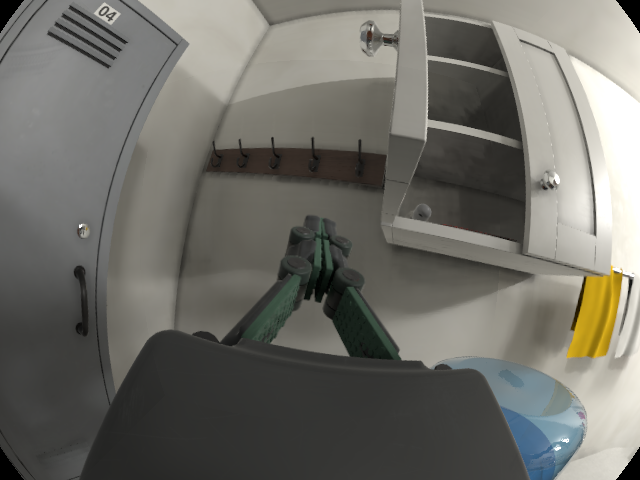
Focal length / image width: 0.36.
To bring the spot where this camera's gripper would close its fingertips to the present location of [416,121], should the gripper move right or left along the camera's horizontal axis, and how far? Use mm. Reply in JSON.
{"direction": "right", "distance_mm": 47}

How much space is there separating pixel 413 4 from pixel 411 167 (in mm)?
139

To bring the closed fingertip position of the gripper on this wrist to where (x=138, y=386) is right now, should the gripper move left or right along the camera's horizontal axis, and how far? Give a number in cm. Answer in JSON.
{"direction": "left", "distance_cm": 3.0}

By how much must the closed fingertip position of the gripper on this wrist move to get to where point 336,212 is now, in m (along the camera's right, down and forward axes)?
(0.050, -0.080, 0.493)

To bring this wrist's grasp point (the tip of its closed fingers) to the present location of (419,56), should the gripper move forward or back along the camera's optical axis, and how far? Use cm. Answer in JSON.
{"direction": "back", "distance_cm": 7.7}

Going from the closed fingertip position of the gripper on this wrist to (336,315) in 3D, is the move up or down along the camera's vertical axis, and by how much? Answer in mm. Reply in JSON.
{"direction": "down", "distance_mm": 38}

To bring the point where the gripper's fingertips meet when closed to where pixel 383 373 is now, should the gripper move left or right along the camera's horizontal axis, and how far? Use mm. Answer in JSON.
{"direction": "right", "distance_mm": 17}

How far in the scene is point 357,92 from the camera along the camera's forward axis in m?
0.685

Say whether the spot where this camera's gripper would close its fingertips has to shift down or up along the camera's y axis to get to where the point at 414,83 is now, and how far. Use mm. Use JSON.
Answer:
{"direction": "up", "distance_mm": 82}

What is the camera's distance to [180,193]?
0.799 metres

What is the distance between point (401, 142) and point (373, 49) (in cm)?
10.8

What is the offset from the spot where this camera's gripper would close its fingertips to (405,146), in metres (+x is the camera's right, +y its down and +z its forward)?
(0.044, -0.046, -0.070)

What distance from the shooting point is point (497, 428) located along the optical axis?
30 millimetres

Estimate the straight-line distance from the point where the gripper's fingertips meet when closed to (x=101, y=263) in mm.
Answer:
332

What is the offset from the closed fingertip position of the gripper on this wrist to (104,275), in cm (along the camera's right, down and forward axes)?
(-32.7, 5.4, 6.7)

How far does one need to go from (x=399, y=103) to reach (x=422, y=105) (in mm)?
12

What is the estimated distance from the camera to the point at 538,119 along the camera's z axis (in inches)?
9.45

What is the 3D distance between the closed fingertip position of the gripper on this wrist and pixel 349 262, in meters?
0.477

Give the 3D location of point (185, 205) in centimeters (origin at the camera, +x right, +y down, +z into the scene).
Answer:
(-56.0, -14.4, 83.7)

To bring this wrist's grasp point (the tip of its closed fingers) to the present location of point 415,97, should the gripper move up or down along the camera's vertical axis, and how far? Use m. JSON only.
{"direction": "up", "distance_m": 0.071}
